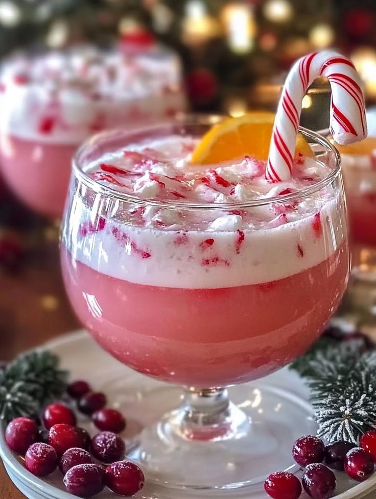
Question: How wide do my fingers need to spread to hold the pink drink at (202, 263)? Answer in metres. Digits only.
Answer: 0.102

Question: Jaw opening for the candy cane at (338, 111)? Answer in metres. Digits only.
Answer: 0.034

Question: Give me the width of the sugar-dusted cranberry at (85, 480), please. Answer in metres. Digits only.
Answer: 0.014

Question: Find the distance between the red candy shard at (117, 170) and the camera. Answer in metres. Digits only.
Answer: 0.400

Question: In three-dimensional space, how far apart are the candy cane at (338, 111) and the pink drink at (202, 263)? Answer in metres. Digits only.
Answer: 0.073

